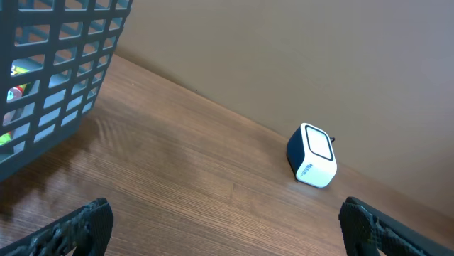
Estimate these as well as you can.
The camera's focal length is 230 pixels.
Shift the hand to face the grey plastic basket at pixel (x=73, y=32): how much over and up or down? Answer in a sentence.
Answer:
To line the gripper up with the grey plastic basket, it should move 12.6 cm to the left and 6.1 cm up.
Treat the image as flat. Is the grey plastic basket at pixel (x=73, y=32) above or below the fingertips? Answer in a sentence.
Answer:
The grey plastic basket at pixel (x=73, y=32) appears above the fingertips in the image.
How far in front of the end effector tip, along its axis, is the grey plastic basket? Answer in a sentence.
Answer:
The forward distance from the fingertips along the gripper's pointing direction to the grey plastic basket is 13.1 cm.
